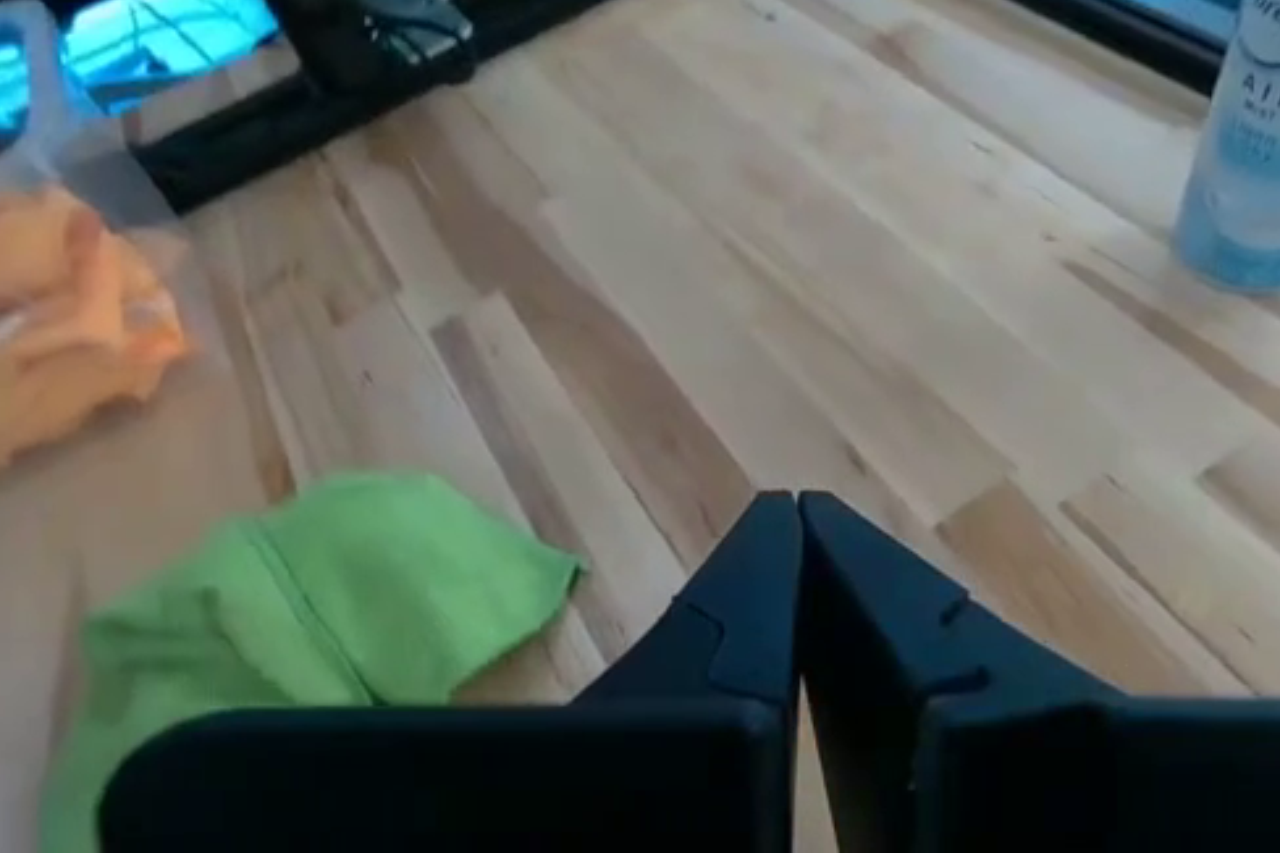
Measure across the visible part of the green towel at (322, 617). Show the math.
Actual size ≈ 19.7 cm
Opposite edges: (75, 721), (523, 534)
Size in the image = √((523 - 75)² + (721 - 534)²) = 485 px
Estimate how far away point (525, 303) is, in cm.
45.4
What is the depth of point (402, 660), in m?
0.308
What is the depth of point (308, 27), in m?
0.550
